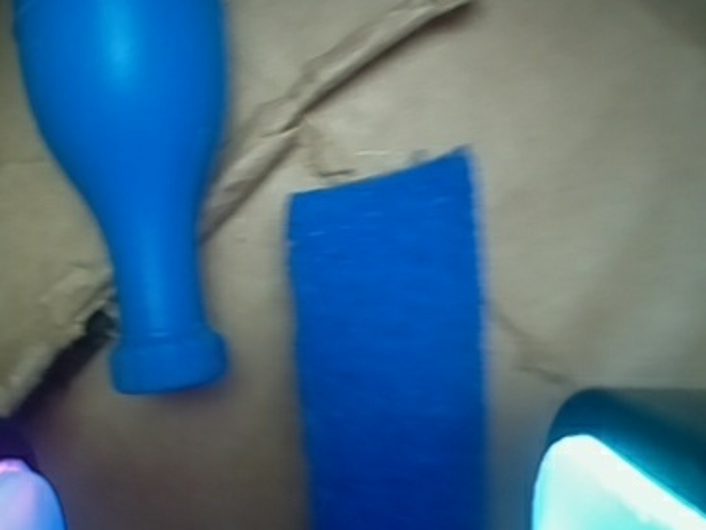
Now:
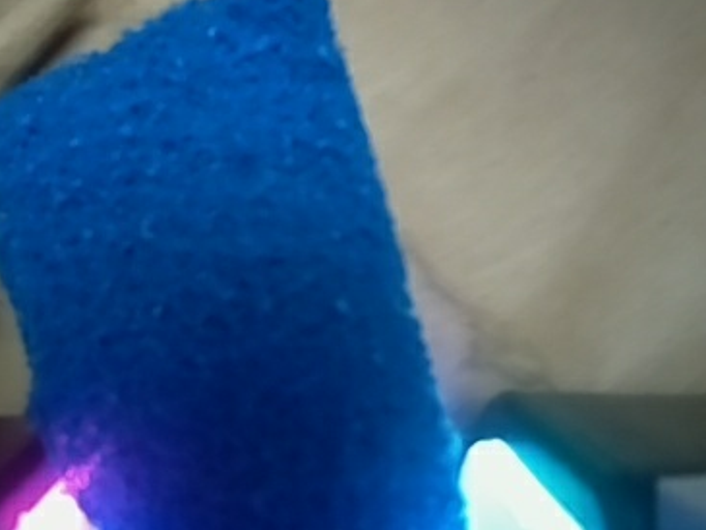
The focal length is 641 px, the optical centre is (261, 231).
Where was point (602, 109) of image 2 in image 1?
[613, 208]
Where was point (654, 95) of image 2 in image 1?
[648, 199]
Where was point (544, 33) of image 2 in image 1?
[577, 158]
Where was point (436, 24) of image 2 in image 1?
[507, 151]
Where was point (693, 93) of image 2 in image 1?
[675, 198]
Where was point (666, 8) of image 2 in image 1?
[660, 141]
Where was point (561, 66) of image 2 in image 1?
[587, 180]
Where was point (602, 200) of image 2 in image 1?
[609, 266]
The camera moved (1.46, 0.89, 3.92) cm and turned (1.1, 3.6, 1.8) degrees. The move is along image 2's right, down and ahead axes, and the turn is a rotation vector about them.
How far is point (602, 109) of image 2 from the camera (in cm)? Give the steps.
Match in image 1: (613, 208)
Lens distortion: too large to triangulate
Estimated depth ≈ 6.3 cm
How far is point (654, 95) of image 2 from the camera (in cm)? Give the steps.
Match in image 1: (648, 199)
Lens distortion: too large to triangulate
Estimated depth ≈ 6.3 cm
